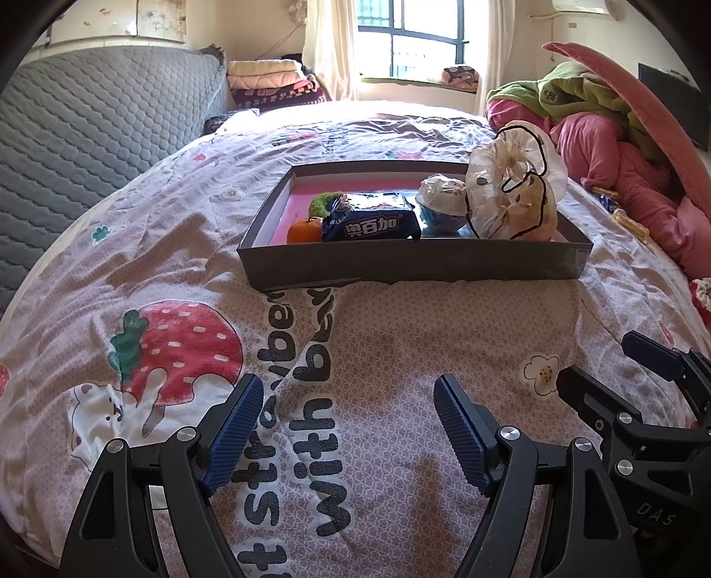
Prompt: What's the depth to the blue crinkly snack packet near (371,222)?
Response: roughly 16.8 cm

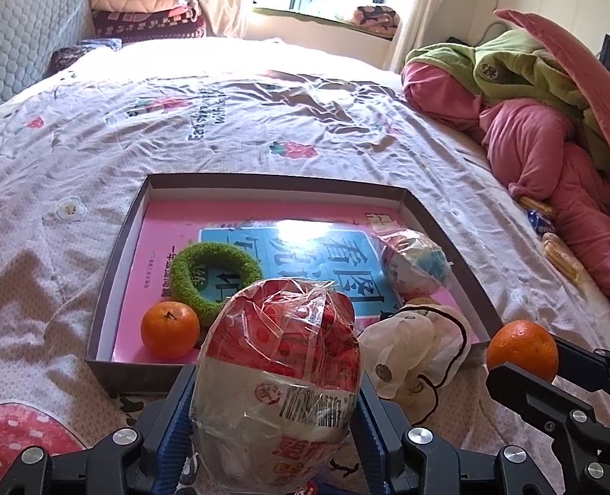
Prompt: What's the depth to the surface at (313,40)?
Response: roughly 245.4 cm

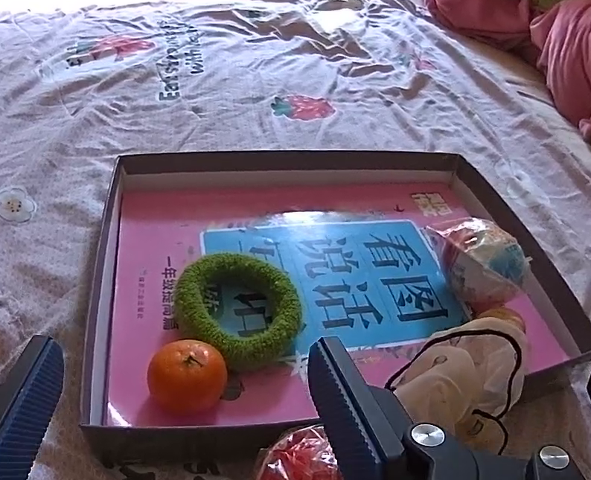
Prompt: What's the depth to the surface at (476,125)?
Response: roughly 53.4 cm

